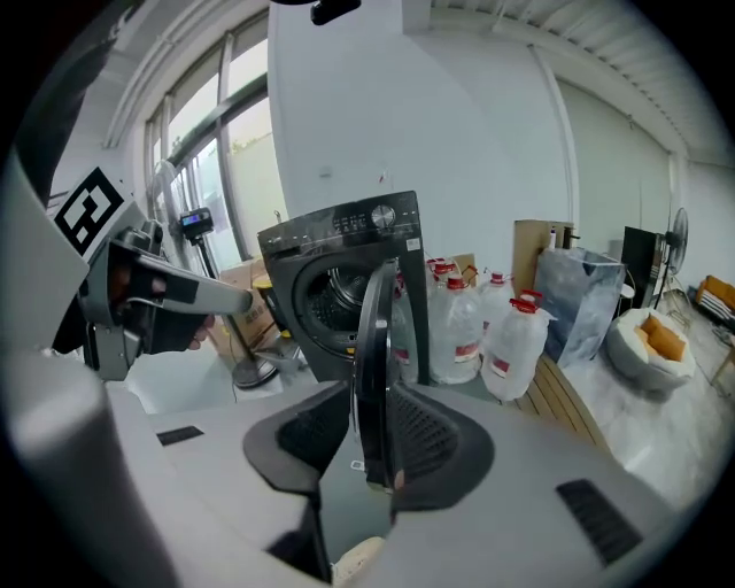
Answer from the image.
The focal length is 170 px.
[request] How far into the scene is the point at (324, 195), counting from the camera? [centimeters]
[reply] 119.8 cm.
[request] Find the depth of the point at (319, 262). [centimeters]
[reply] 58.1 cm.
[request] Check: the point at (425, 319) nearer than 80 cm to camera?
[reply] Yep.
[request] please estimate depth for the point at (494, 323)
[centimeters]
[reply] 72.1 cm.
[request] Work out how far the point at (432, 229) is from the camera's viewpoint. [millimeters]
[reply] 1168 mm.
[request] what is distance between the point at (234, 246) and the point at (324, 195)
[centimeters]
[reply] 151.2 cm.
